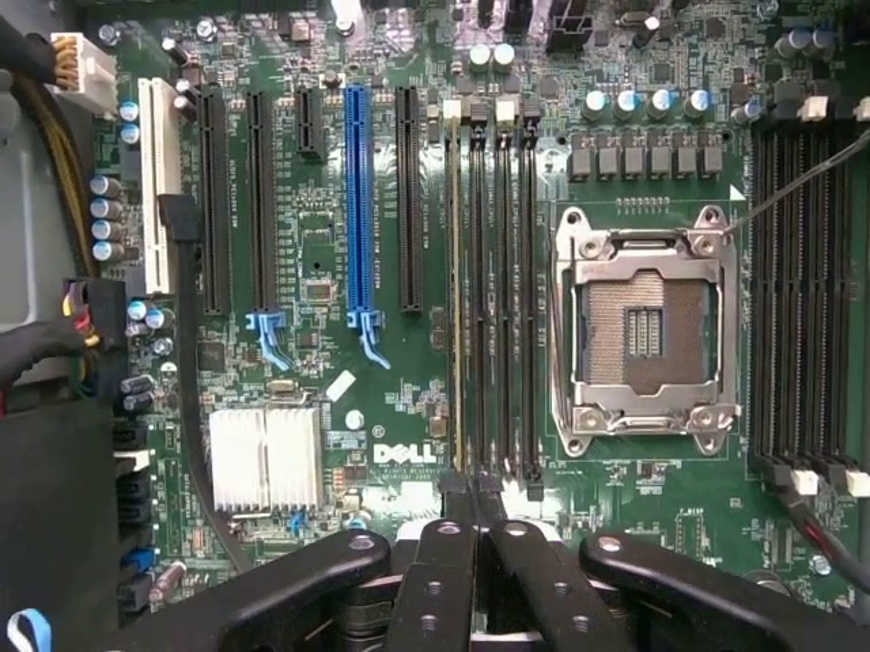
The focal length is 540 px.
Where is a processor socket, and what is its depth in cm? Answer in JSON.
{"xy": [645, 315], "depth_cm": 21.9}
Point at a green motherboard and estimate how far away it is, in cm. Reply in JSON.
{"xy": [494, 150], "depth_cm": 21.7}
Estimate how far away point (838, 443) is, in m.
0.22
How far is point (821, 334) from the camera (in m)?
0.22
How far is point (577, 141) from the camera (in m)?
0.22
